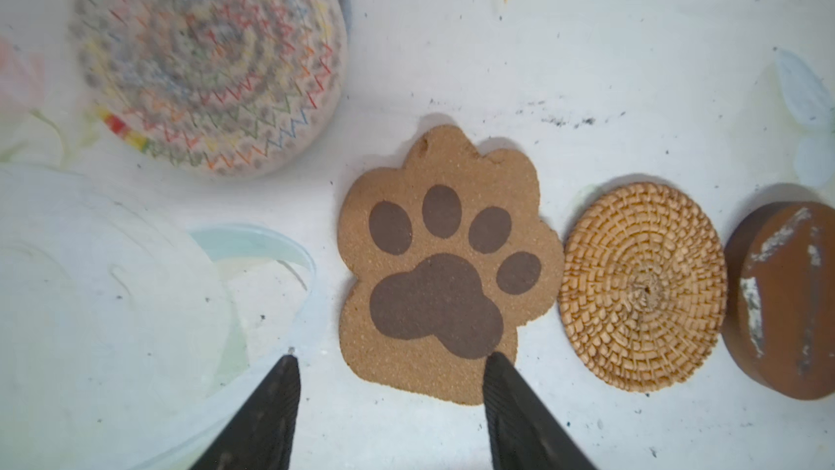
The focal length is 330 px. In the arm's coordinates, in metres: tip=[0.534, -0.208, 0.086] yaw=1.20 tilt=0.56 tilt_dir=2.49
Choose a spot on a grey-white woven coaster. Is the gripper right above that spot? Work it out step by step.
Grey-white woven coaster: at (209, 40)
Where the gripper would land: (368, 313)
Gap right in the image ≈ -0.068 m
Gap up in the image ≈ 0.112 m
Image right, in the arm's axes = (cos(yaw), sin(yaw)) = (cos(1.20), sin(1.20)) = (0.362, 0.932)
Image up, in the arm's axes = (-sin(yaw), cos(yaw)) = (-0.932, 0.362)
Move = gap right × image right + gap up × image up = -0.068 × (0.362, 0.932) + 0.112 × (-0.932, 0.362) = (-0.129, -0.023) m
Target = tip + move = (0.534, -0.208) + (-0.129, -0.023) = (0.405, -0.231) m
Distance to move = √((-0.129)² + (-0.023)²) = 0.131 m
Lined up (within 0.02 m)? 0.131 ≥ 0.02, so no
